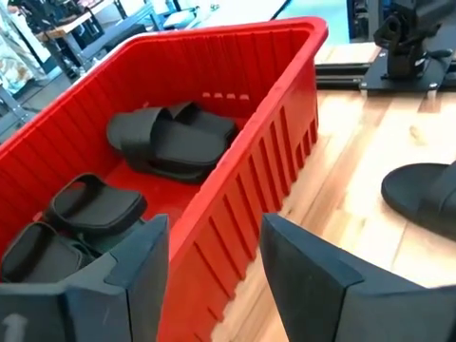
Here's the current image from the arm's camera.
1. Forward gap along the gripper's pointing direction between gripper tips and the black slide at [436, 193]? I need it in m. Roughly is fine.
About 0.23 metres along the axis.
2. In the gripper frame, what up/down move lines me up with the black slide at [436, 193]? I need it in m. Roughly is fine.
Move 0.09 metres down.
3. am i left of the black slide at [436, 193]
Yes.
